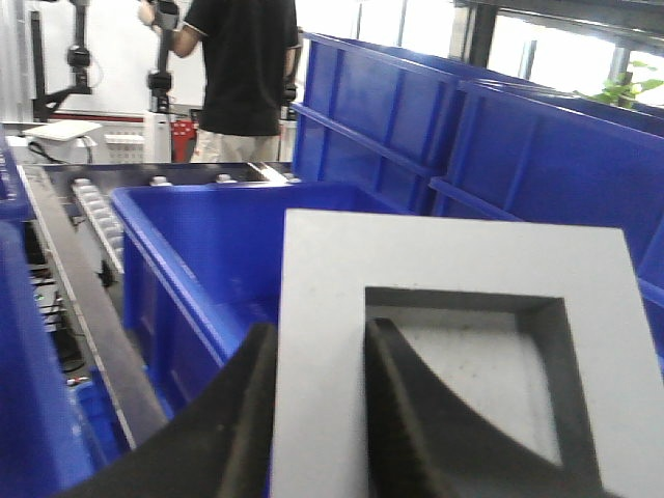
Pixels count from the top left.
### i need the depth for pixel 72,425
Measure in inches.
11.1 inches

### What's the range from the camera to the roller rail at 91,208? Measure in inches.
36.6 inches

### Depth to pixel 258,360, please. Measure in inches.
3.7 inches

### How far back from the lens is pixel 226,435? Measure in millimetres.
72 millimetres

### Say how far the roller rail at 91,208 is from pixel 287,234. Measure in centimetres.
89.8 centimetres

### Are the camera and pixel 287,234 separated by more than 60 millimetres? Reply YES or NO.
YES

